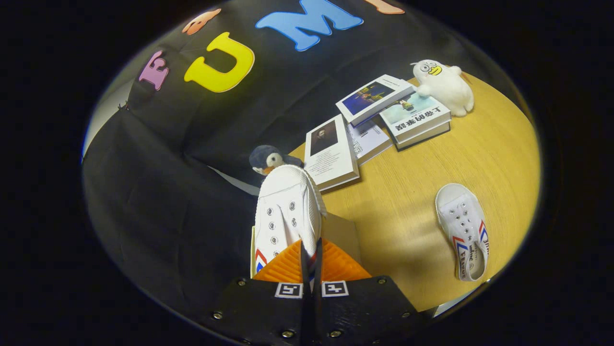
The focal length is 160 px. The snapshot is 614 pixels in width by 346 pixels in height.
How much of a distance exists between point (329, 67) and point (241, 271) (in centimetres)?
126.0

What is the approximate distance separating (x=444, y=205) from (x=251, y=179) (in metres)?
1.09

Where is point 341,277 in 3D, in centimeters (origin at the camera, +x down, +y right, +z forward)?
(7.0, 1.9, 7.9)

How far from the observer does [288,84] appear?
0.57 meters

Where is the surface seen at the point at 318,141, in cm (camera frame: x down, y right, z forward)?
(-14.6, 2.5, 51.8)

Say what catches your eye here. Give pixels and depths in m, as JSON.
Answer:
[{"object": "box", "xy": [341, 231], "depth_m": 0.290}]

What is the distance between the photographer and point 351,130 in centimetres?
49.2

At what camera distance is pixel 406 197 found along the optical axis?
1.001 ft

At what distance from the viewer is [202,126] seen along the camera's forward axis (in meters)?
0.67

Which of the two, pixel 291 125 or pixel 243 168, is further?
pixel 243 168

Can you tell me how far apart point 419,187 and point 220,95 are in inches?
34.01

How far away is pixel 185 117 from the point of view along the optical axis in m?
0.59

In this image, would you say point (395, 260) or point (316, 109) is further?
point (316, 109)

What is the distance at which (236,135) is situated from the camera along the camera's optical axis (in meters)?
0.76

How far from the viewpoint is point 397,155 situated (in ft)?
1.20

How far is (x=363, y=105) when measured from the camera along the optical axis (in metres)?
0.40

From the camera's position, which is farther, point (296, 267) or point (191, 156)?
point (191, 156)

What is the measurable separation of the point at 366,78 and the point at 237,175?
3.370ft
